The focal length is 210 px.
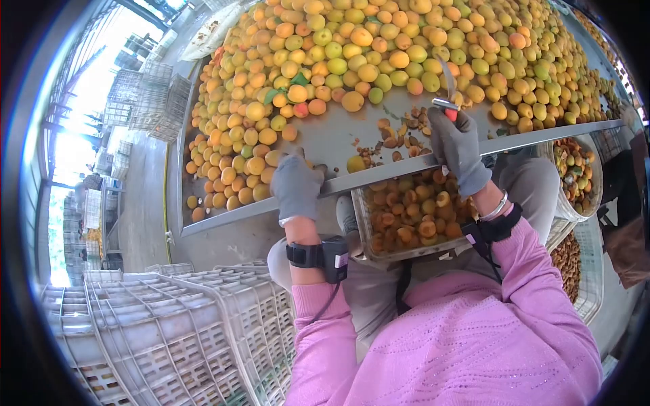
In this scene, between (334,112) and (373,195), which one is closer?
(334,112)

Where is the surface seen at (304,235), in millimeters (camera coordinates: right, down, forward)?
(-56, 45, 303)

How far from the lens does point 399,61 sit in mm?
365

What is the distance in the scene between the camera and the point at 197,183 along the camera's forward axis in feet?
1.819

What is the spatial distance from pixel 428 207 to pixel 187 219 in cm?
71.2

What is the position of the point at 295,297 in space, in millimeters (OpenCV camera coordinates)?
(-76, 153, 313)

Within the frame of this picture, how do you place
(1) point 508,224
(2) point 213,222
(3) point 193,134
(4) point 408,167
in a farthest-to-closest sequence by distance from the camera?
(3) point 193,134 > (2) point 213,222 > (4) point 408,167 > (1) point 508,224

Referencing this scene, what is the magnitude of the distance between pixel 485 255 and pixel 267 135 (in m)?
0.529

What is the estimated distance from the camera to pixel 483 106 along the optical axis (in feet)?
1.149

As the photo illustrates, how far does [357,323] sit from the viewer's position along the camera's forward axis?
0.380 m

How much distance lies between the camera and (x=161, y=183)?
49.59 inches

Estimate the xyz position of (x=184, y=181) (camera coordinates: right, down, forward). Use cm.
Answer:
(-50.6, -7.5, 52.5)

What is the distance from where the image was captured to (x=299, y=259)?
300 mm

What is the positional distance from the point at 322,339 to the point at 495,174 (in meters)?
0.599

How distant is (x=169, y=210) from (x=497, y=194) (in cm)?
187.0

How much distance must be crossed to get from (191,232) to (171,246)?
1.125 meters

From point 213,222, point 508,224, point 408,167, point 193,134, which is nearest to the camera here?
point 508,224

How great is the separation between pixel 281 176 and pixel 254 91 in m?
0.298

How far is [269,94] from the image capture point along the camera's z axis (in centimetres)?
42.3

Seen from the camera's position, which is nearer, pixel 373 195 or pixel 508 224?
pixel 508 224

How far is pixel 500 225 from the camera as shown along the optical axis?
252mm

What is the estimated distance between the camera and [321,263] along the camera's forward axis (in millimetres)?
297
